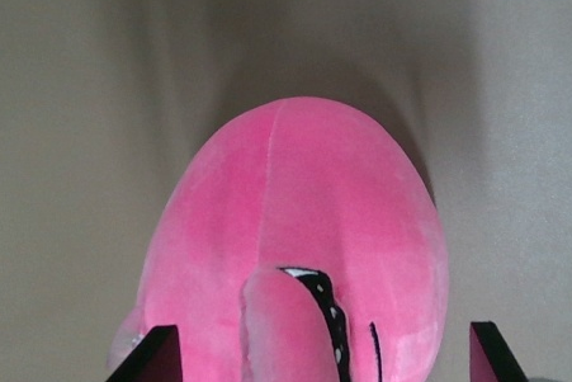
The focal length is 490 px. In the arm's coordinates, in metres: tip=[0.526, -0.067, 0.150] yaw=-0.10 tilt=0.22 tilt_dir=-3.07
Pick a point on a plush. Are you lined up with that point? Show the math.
Plush: at (306, 215)
Spot straight below the gripper: (325, 331)
Gap right in the image ~ -0.014 m
Gap up in the image ~ 0.033 m
Image right, in the arm's axes = (cos(yaw), sin(yaw)) = (cos(-0.10), sin(-0.10)) = (0.995, -0.100)
Image up, in the arm's axes = (-sin(yaw), cos(yaw)) = (0.100, 0.995)
Move = gap right * image right + gap up * image up = -0.014 * (0.995, -0.100) + 0.033 * (0.100, 0.995) = (-0.011, 0.034) m
Target = tip + move = (0.526, -0.067) + (-0.011, 0.034) = (0.515, -0.033) m
Length of the move = sqrt((-0.011)**2 + 0.034**2) = 0.036 m
Lined up (within 0.02 m)? 0.036 >= 0.02, so no
